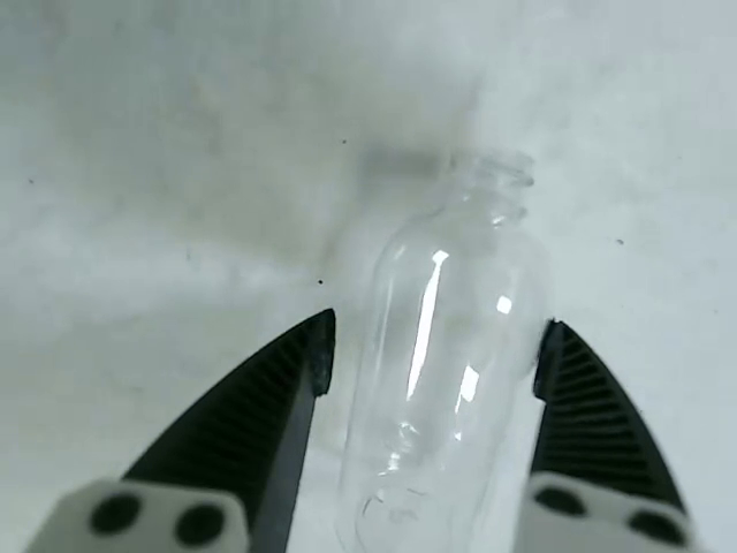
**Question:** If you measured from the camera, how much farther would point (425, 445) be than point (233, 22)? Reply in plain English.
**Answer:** Point (425, 445) sits deeper in the scene than point (233, 22), by 4.6 cm.

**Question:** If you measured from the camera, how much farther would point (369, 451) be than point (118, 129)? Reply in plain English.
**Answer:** Point (369, 451) sits deeper in the scene than point (118, 129), by 4.2 cm.

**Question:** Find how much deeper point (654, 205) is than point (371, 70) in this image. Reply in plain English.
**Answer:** Compared with point (371, 70), point (654, 205) is farther from the lens by 2.5 cm.

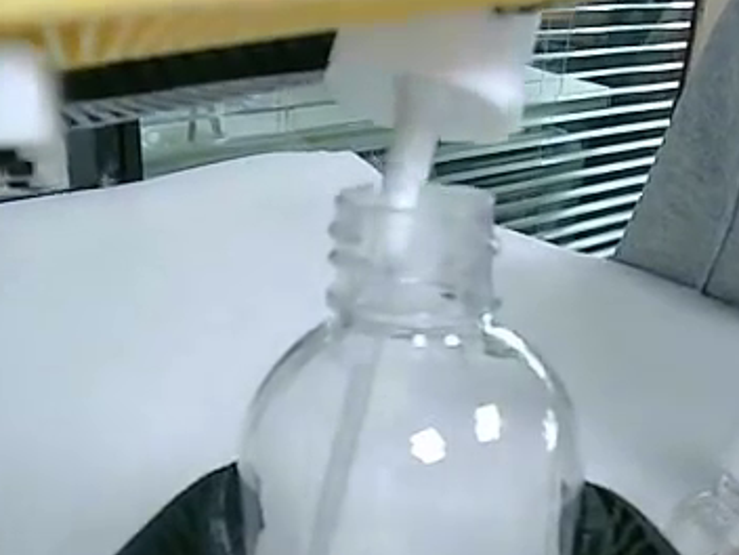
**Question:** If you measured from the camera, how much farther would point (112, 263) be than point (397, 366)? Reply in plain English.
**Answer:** Point (112, 263) sits deeper in the scene than point (397, 366), by 44.7 cm.

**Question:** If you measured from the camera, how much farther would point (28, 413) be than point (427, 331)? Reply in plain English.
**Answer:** Point (28, 413) sits deeper in the scene than point (427, 331), by 29.8 cm.

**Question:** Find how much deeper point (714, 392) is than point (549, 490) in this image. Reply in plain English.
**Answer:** Compared with point (549, 490), point (714, 392) is farther from the lens by 35.6 cm.

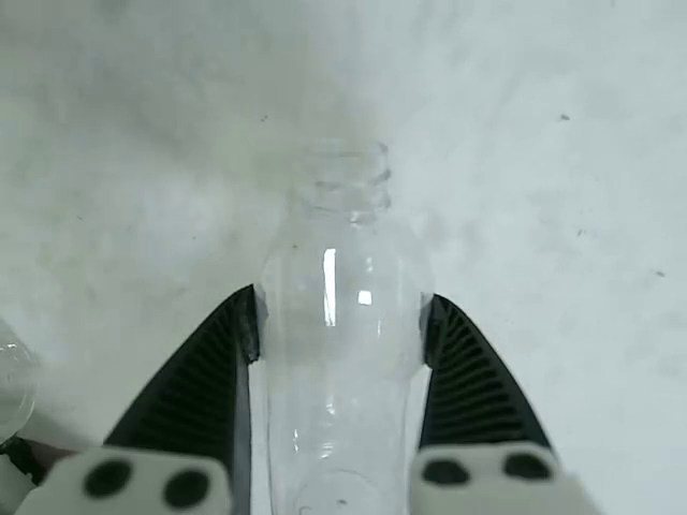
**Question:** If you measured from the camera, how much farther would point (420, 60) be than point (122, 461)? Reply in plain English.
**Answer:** Point (420, 60) sits deeper in the scene than point (122, 461), by 5.8 cm.

